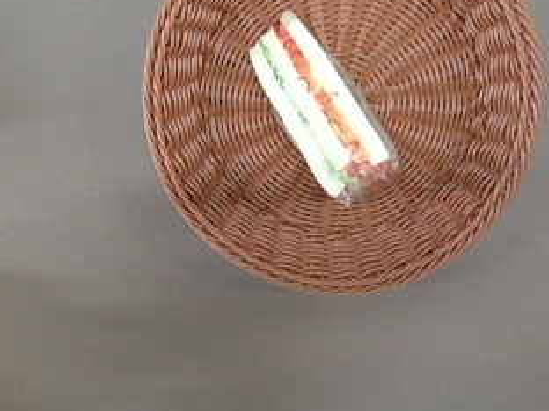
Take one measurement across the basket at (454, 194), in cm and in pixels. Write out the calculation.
True size: about 29.1 cm
Opposite edges: (141, 89), (542, 89)
Size in the image = 542 - 141 = 401 px
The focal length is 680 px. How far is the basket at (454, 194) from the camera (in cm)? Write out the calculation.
Depth = focal length * true size / size in the image = 680 * 29.1 / 401 = 49.3 cm
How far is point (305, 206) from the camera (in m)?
0.57
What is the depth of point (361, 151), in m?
0.44
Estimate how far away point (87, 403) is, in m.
0.66
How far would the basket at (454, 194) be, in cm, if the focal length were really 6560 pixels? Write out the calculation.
Depth = focal length * true size / size in the image = 6560 * 29.1 / 401 = 476.0 cm
